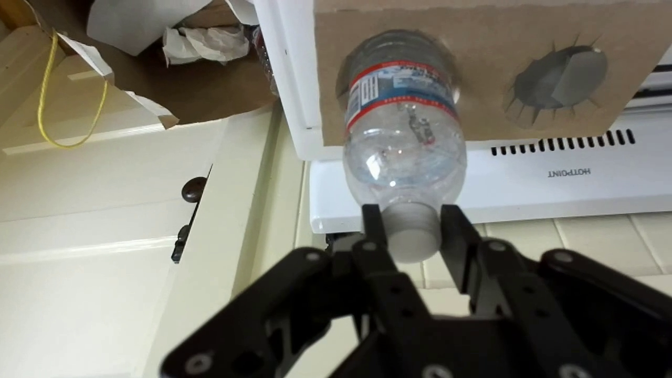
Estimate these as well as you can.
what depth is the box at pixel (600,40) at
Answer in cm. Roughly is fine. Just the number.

22

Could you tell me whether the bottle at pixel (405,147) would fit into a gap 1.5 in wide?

No.

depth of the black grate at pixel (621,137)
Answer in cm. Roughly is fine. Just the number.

45

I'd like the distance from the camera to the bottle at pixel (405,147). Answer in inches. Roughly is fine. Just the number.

7

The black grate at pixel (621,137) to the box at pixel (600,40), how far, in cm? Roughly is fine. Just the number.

29

